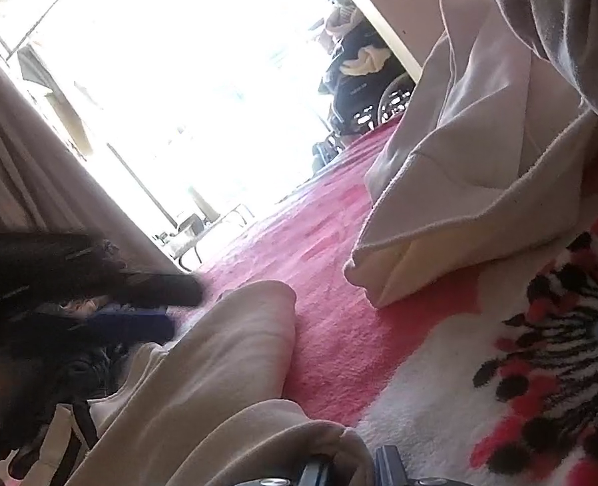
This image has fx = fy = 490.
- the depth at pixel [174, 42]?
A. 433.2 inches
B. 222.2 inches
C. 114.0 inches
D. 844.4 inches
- C
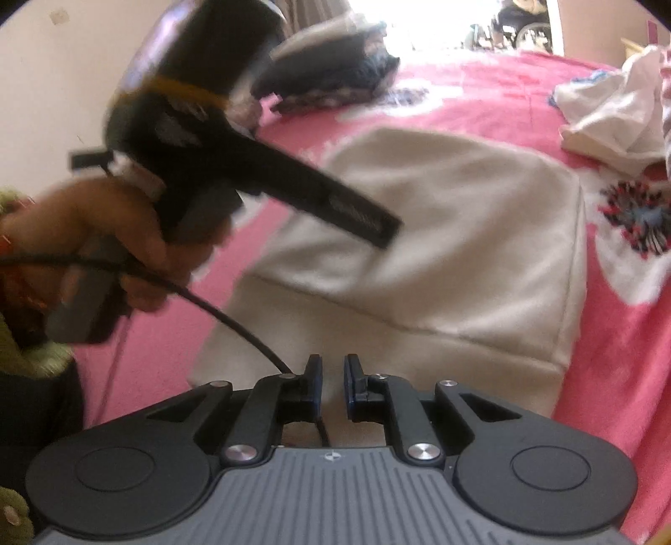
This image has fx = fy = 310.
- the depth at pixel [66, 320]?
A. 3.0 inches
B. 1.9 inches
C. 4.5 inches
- C
